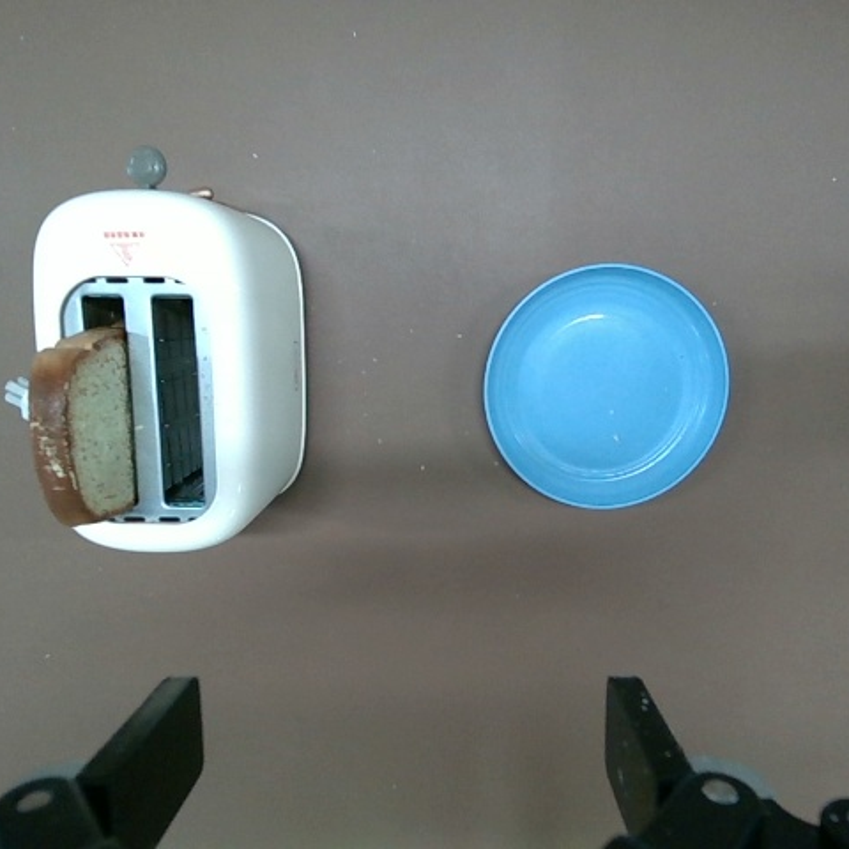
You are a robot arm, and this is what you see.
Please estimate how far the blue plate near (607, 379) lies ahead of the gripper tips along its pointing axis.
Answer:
0.411 meters
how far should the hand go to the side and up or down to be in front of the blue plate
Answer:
Right by 0.140 meters and up by 0.070 meters
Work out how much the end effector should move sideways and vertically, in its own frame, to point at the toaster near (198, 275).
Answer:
Left by 0.137 meters and up by 0.133 meters
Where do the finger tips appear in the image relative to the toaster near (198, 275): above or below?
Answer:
Below
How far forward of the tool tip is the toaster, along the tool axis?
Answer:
0.248 meters
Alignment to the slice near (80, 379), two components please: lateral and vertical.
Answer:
Left by 0.186 meters and up by 0.072 meters
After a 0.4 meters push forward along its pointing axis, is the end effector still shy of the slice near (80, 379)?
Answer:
No
